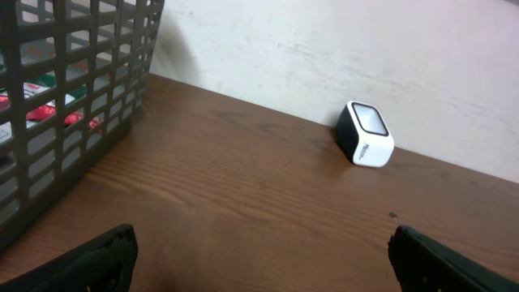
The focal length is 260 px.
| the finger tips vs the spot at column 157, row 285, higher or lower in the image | higher |
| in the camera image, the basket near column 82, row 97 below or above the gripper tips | above |
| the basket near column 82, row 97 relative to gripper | 16cm left, 1cm up, 15cm forward |
